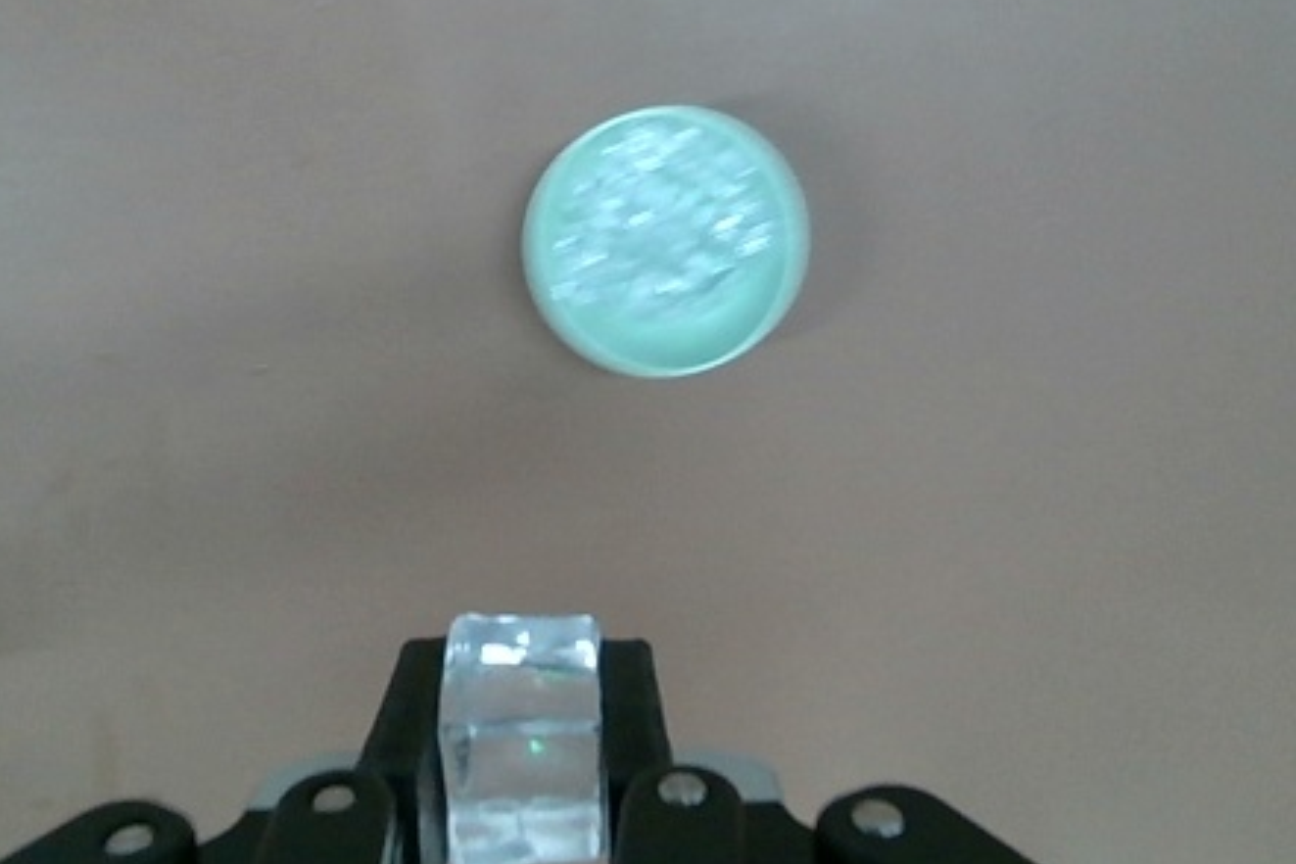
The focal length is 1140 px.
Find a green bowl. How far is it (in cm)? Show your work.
Position in the image: (665, 239)
Endpoints: (521, 242), (809, 242)
Span in pixels = 809 − 521 = 288 px
True span ≈ 14.3 cm
Depth = focal length × true span ÷ span in pixels = 1140 × 14.3 ÷ 288 = 56.6 cm
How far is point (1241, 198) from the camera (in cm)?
60.0
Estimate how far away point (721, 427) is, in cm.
63.6
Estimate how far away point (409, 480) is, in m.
0.650
